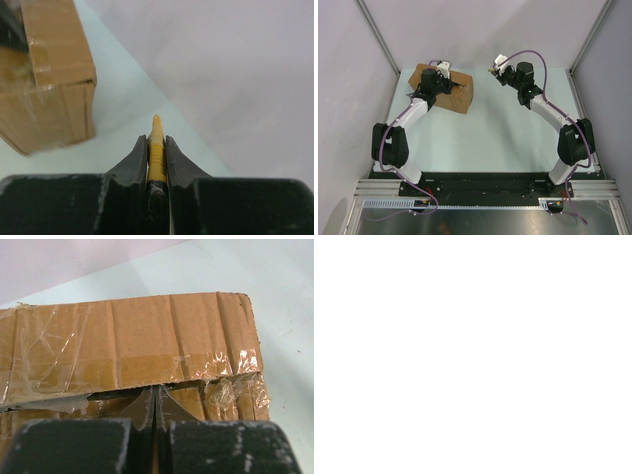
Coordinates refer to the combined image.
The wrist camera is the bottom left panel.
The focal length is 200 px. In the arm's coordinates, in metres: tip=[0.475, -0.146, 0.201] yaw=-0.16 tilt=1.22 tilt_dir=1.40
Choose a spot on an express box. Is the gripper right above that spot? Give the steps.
Express box: pixel (147, 332)
Going straight down, the gripper lands at: (153, 383)
Error right in the image ≈ -0.005 m
Error up in the image ≈ 0.029 m
Image right, in the arm's axes = (cos(yaw), sin(yaw)) = (cos(-0.16), sin(-0.16)) = (0.987, -0.159)
Image up, in the arm's axes = (-sin(yaw), cos(yaw)) = (0.159, 0.987)
Move = error right × image right + error up × image up = -0.005 × (0.987, -0.159) + 0.029 × (0.159, 0.987) = (0.000, 0.029) m
Goal = tip + move = (0.475, -0.146) + (0.000, 0.029) = (0.475, -0.117) m
Distance to move = √(0.000² + 0.029²) = 0.029 m
Lined up (within 0.02 m)? 0.029 ≥ 0.02, so no
